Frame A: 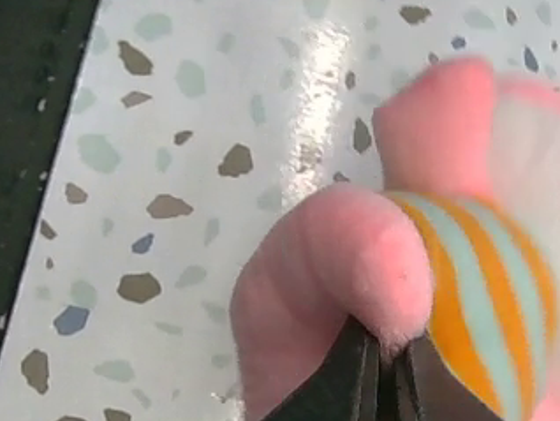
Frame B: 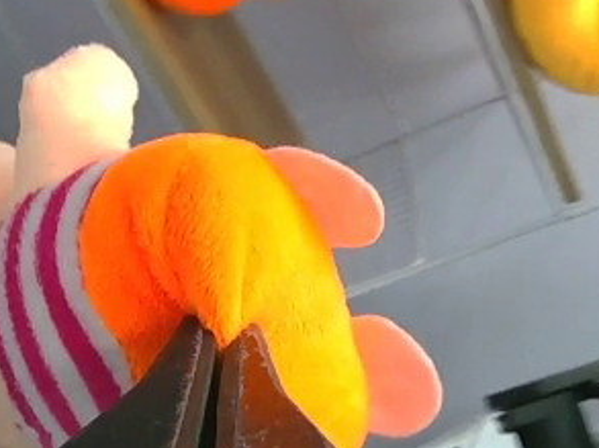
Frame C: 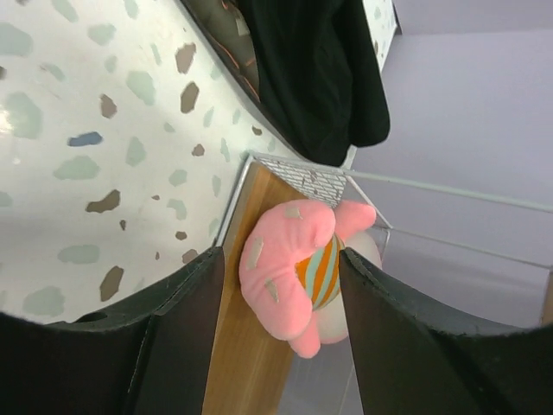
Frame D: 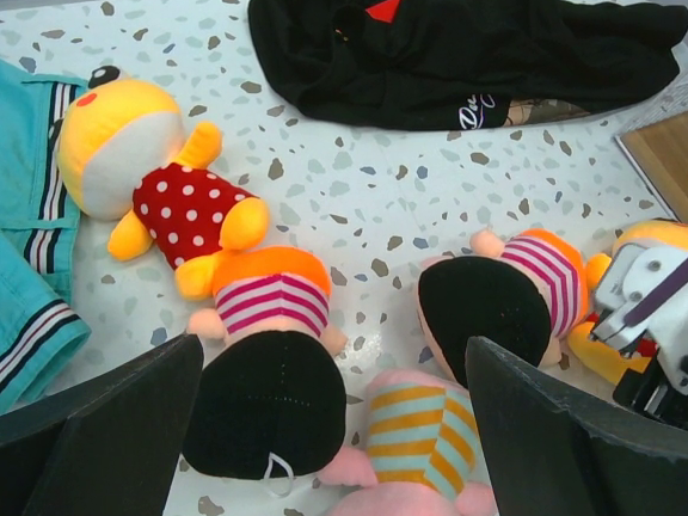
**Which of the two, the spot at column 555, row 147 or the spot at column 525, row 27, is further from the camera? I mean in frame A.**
The spot at column 525, row 27 is deeper.

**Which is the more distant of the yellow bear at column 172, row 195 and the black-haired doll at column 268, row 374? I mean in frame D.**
Farther: the yellow bear

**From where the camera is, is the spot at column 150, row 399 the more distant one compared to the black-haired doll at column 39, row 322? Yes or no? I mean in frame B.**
No.

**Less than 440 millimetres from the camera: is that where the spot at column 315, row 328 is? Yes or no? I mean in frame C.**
Yes.

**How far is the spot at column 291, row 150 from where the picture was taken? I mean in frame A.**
Maybe 365 millimetres.

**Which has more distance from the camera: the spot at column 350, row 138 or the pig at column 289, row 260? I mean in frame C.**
The spot at column 350, row 138.

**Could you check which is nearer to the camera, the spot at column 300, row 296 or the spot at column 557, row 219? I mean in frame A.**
The closer one is the spot at column 300, row 296.

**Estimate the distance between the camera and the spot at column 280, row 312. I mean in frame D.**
325 millimetres or so.

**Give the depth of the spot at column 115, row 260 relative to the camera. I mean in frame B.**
It's roughly 137 millimetres from the lens.

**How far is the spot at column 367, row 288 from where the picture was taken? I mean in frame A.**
The depth is 126 millimetres.

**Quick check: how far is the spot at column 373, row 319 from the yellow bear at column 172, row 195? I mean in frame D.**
Somewhere around 193 millimetres.

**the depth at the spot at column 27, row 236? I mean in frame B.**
147 millimetres, roughly.

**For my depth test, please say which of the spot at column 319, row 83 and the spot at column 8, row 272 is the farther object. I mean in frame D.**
The spot at column 319, row 83.

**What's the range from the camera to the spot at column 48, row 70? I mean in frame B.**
Looks like 166 millimetres.

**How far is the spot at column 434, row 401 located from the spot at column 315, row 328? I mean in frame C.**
Straight line: 232 millimetres.

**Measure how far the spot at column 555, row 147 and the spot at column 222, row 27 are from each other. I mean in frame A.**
Looks like 227 millimetres.

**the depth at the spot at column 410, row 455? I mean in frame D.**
300 millimetres.

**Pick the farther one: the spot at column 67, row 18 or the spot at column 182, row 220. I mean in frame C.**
The spot at column 182, row 220 is more distant.

